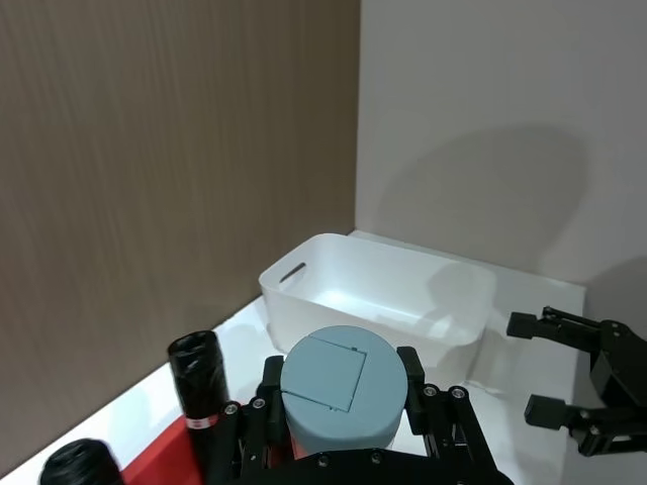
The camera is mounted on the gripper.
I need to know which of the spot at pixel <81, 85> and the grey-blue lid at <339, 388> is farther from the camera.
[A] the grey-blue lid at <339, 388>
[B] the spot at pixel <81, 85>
B
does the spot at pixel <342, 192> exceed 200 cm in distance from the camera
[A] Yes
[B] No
B
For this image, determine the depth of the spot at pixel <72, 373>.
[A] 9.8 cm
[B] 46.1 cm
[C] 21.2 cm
B
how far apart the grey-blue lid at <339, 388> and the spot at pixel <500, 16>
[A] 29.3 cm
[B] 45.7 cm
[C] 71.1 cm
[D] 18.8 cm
C
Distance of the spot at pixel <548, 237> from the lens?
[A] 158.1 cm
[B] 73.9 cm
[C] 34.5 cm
B
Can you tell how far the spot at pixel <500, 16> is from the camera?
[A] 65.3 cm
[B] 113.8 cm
A
